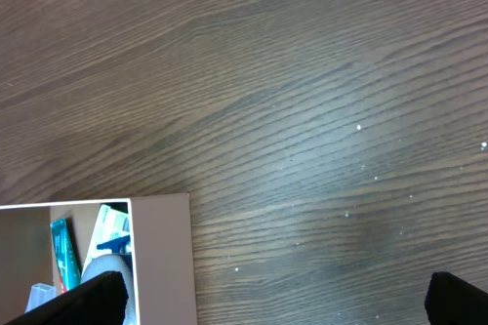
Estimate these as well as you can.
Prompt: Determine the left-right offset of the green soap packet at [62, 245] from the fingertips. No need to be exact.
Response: Maybe 24 cm to the left.

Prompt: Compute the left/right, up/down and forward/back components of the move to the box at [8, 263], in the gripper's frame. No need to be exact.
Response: The gripper should go 28 cm to the left, 15 cm down and 19 cm forward.

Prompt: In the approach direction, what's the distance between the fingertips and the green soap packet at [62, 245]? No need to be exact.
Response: I'd say 22 cm.

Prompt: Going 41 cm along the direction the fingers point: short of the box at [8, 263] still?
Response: No.

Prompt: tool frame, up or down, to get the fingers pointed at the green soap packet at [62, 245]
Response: Move the gripper down.

